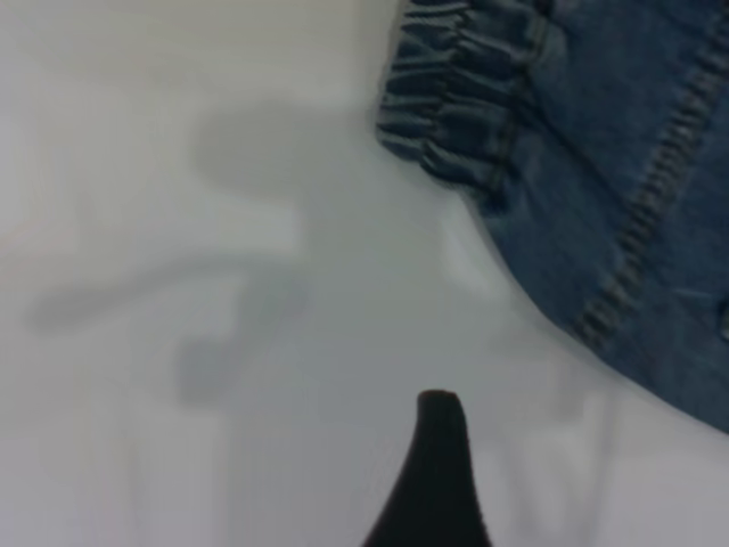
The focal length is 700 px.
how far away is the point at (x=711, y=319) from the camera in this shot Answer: around 21.9 centimetres
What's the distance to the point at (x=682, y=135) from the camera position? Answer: around 21.5 centimetres
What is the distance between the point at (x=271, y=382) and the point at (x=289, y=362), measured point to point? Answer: around 0.9 centimetres
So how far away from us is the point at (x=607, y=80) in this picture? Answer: around 21.2 centimetres
